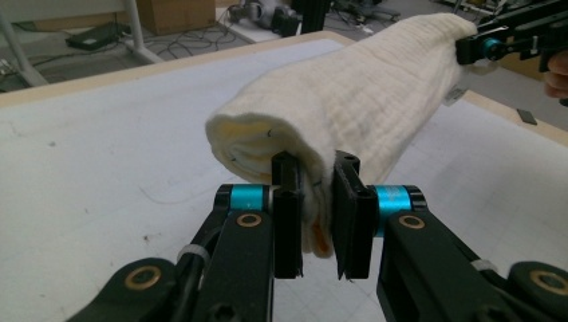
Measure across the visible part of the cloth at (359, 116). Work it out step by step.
Real span ≈ 8.1 cm
Endpoints: (289, 65), (404, 149)
Apparent span = sqrt((404 - 289)^2 + (149 - 65)^2) = 142 px
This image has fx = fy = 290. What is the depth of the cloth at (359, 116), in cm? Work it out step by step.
Depth = focal length * real span / apparent span = 290 * 8.1 / 142 = 16.5 cm
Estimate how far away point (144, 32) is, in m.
2.168
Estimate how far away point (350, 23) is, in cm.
305.9
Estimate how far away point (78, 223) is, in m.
0.220
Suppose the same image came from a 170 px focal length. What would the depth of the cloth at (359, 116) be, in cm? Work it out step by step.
Depth = focal length * real span / apparent span = 170 * 8.1 / 142 = 9.7 cm
